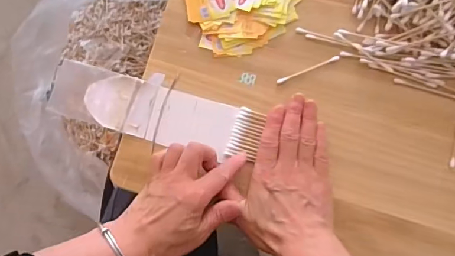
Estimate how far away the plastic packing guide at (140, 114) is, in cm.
46.4
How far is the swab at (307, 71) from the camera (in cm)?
45.2
